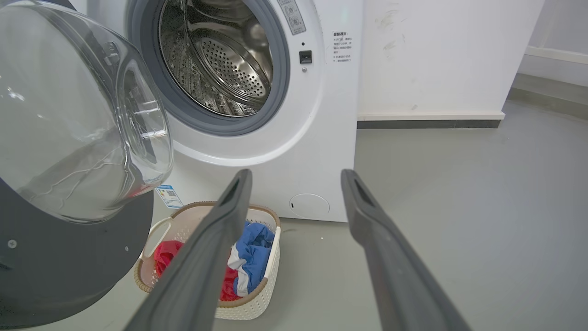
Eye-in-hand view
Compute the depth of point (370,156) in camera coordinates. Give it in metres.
0.939 m
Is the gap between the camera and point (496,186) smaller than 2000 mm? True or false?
true
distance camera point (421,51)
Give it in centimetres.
85.9 cm
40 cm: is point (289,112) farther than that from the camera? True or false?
true
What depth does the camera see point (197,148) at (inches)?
23.5 in
